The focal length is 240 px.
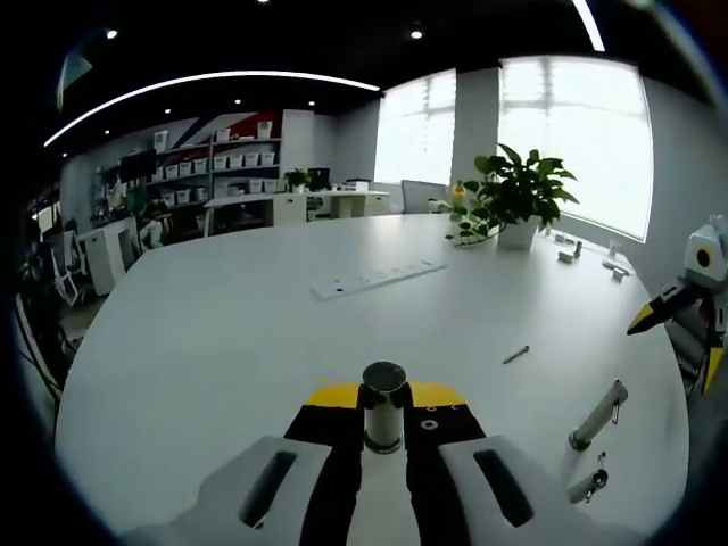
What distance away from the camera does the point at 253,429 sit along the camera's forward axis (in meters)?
0.141

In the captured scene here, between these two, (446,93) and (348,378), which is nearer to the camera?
(348,378)

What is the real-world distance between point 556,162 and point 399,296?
704mm

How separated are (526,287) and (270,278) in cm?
49.8

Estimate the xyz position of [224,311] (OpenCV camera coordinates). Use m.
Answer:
(-0.219, 0.046, 0.287)

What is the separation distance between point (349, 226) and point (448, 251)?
1.258ft

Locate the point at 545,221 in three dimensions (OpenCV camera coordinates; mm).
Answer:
(508, -175, 597)

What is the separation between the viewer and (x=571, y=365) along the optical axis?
8.39 inches

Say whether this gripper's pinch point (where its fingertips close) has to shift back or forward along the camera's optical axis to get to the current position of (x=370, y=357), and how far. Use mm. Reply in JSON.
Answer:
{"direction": "forward", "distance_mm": 123}

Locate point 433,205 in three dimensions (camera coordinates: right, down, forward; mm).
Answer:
(358, -483, 1515)

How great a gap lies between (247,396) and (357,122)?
5.210 metres

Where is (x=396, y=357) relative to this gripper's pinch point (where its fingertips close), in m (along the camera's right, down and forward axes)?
(0.014, 0.024, 0.125)

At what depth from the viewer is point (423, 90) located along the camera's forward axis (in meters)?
2.758

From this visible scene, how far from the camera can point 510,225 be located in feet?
2.349

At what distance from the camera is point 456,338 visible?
274 mm

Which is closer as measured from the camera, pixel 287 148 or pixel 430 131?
pixel 430 131

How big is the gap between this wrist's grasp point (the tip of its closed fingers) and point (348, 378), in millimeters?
105

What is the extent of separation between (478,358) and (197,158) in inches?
215.49

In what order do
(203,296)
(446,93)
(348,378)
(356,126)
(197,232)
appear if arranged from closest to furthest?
(348,378)
(203,296)
(446,93)
(197,232)
(356,126)

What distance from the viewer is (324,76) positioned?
2.692 m

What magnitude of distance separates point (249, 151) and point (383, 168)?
2855mm

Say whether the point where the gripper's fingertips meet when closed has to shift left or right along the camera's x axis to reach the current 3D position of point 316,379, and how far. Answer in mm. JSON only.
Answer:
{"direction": "left", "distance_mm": 62}

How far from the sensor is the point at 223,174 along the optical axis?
372.7 cm

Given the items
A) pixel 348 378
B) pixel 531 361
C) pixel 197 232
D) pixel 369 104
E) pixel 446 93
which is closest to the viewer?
pixel 348 378

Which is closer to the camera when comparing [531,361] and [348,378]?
[348,378]

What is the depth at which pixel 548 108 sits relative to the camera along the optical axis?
1505mm

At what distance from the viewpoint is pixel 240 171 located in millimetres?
3920
